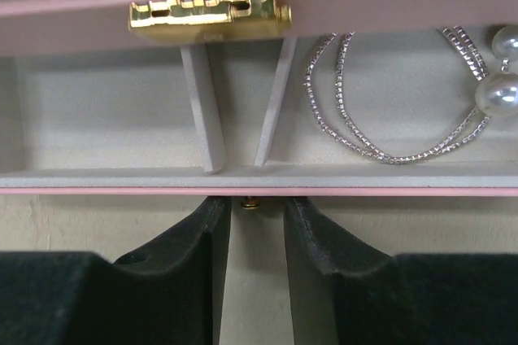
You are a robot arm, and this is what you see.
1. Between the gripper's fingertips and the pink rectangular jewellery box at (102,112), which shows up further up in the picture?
the pink rectangular jewellery box at (102,112)
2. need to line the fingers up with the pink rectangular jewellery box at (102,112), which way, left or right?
left
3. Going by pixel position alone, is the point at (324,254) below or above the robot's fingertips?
below
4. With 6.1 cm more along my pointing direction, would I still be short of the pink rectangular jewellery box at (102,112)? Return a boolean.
false
